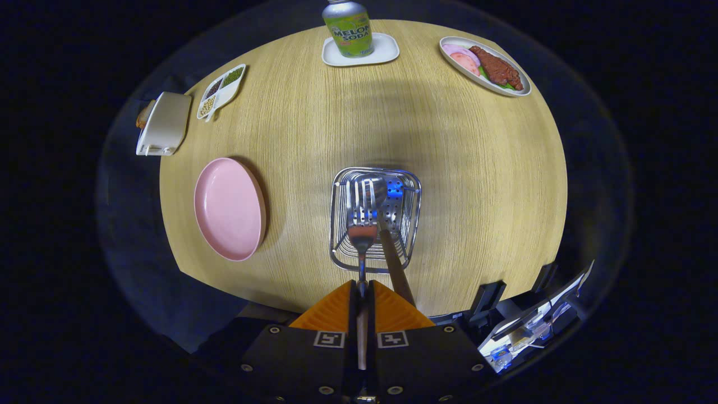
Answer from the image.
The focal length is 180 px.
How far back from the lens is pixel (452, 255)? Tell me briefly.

Roughly 25.9cm.

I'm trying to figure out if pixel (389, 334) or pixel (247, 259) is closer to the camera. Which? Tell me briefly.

I'd say pixel (389, 334).

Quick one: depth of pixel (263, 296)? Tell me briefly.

About 32.7cm.

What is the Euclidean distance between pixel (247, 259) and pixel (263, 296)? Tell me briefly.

11.1cm

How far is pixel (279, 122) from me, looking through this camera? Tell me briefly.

Roughly 25.0cm.

